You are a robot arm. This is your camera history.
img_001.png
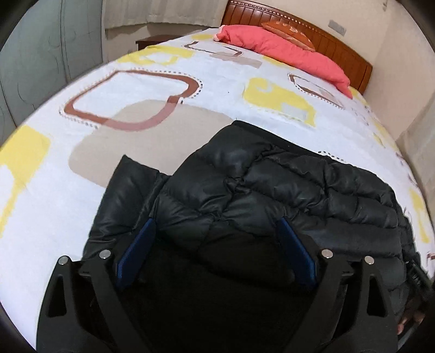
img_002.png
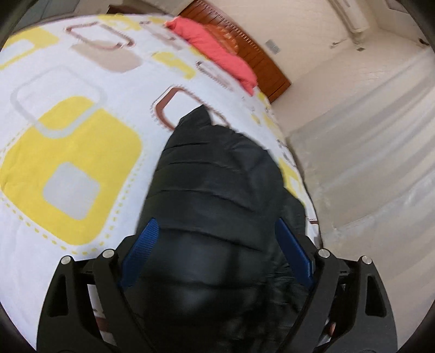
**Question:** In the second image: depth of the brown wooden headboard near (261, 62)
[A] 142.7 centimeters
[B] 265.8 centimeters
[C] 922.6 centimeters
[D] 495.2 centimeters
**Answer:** A

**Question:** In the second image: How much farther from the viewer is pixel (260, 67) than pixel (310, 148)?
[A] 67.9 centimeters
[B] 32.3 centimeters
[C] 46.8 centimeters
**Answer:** C

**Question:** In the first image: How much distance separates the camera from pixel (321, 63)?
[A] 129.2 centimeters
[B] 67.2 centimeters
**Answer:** B

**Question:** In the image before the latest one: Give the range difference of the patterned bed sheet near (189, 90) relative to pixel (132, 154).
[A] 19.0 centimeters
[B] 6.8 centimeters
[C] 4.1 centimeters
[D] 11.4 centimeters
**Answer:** D

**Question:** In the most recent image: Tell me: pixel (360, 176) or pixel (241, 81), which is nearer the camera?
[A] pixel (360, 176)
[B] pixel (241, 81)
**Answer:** A

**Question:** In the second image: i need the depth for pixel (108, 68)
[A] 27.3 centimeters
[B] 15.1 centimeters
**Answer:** A

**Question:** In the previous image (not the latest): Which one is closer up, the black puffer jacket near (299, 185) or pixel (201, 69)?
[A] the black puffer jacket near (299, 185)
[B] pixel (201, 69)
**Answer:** A

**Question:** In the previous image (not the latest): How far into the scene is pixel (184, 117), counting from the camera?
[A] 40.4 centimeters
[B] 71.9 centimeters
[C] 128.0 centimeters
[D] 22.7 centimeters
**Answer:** D

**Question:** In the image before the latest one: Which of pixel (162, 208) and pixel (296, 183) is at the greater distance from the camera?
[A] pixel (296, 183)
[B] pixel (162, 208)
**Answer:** A

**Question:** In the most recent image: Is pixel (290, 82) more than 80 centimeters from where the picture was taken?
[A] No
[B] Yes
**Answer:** B

